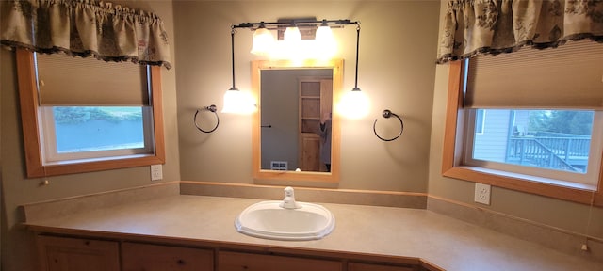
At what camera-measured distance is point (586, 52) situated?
1.04 m

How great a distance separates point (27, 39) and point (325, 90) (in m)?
1.55

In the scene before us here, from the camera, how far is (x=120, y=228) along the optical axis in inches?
51.1

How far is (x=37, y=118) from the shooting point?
138 centimetres

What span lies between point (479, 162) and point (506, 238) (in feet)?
1.30

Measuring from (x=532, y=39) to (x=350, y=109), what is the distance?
0.83 meters

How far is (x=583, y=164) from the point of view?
1.14 metres

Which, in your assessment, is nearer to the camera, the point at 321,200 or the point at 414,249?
the point at 414,249

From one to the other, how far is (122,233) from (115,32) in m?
1.10

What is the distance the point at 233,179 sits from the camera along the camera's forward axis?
1760mm

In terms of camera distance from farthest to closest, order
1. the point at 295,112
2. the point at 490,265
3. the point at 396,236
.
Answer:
the point at 295,112 → the point at 396,236 → the point at 490,265

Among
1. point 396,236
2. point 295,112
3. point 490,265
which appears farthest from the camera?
point 295,112

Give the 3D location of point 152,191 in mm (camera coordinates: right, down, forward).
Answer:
(-985, 370, 1699)

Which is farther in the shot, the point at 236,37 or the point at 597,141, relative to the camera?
the point at 236,37

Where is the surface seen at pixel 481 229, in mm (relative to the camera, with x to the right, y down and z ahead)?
(924, 480, 1318)

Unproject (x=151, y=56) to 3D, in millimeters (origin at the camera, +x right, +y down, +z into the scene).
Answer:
(-919, -481, 1575)

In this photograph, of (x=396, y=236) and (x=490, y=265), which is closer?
(x=490, y=265)

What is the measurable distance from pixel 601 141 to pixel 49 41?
2.61m

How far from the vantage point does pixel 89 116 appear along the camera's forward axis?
1.57 metres

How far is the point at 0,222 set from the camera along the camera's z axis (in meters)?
1.37

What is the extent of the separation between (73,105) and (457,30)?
2098 millimetres

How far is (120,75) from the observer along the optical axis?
1.57 meters

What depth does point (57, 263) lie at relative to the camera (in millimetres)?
1362
